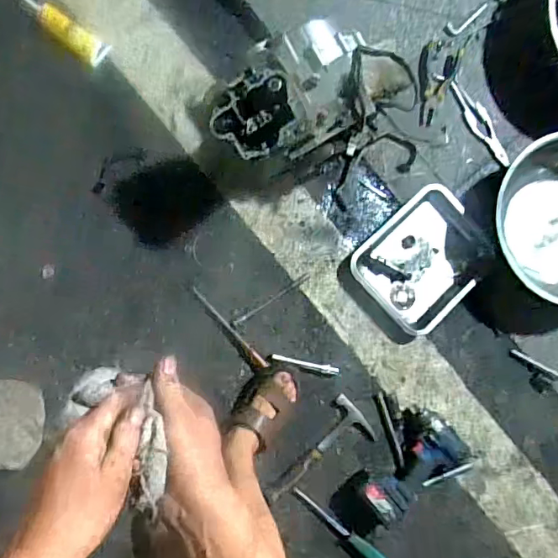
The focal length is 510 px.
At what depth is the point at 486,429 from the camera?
114.9 centimetres

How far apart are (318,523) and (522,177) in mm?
882

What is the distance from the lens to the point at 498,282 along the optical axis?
1166mm

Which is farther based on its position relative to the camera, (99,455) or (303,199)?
(303,199)

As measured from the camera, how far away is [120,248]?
110.2 cm

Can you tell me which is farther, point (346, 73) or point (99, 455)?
point (346, 73)

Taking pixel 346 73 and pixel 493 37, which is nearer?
pixel 346 73

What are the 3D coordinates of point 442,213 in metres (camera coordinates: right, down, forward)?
(0.376, -0.150, 1.168)

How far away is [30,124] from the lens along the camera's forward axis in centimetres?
108.3

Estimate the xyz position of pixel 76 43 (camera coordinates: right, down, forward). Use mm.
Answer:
(-435, -505, 1087)

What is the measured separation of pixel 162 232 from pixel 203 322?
21.7 cm

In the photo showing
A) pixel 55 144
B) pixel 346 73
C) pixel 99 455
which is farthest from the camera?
pixel 55 144

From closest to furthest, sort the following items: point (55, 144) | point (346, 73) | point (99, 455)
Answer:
1. point (99, 455)
2. point (346, 73)
3. point (55, 144)

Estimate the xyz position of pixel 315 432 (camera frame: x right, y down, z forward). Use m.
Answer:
(0.080, 0.334, 1.105)

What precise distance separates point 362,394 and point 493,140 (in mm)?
661

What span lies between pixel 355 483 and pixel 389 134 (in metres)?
0.779

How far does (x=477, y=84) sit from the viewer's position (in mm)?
1177

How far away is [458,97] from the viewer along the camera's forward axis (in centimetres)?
117.6

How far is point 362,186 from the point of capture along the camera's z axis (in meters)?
1.161

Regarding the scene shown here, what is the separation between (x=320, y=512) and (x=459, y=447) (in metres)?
0.332

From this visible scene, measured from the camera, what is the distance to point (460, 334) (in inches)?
47.14

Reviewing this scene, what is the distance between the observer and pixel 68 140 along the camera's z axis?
3.571 ft

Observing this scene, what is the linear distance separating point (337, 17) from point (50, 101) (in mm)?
656
